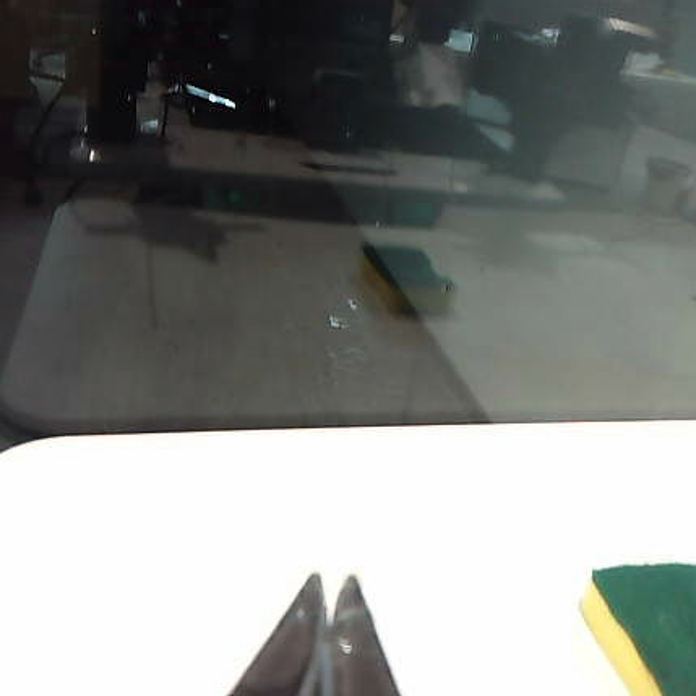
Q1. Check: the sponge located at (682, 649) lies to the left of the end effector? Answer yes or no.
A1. No.

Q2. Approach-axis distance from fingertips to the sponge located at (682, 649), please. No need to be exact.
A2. 0.17 m.

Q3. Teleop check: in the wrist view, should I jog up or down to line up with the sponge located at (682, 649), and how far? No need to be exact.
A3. 0.24 m down.

